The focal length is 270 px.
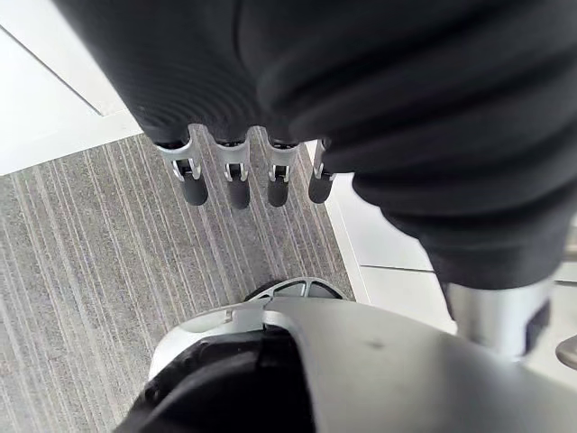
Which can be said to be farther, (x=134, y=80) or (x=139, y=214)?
(x=139, y=214)

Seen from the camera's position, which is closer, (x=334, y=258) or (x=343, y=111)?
(x=343, y=111)

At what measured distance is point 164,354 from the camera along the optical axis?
0.474 ft

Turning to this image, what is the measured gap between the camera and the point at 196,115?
0.089 metres

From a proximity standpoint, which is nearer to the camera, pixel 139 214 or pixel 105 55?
pixel 105 55

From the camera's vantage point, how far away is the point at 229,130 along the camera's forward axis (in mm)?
100

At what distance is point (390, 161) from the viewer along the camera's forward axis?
0.067 metres

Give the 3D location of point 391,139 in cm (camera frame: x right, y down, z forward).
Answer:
(2.2, -1.9, 6.2)

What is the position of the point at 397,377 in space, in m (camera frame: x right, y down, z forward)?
(0.035, 0.053, 0.096)

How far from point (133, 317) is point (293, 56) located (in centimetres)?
65.4

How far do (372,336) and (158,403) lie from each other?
0.267 feet

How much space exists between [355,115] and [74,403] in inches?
31.10

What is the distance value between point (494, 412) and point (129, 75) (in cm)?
15.4

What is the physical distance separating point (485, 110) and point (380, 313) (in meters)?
0.104

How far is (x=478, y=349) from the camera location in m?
0.081

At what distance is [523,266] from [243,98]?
0.295 feet

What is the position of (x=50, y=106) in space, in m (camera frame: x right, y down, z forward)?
(-0.417, -0.198, 0.456)

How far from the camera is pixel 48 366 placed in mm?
554

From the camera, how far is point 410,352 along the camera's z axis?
0.106 metres

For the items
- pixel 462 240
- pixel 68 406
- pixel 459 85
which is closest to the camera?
pixel 459 85

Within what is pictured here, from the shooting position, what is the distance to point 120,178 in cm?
57.7

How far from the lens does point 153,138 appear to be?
0.111 m

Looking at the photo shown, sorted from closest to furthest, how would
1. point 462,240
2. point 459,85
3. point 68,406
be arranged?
1. point 459,85
2. point 462,240
3. point 68,406
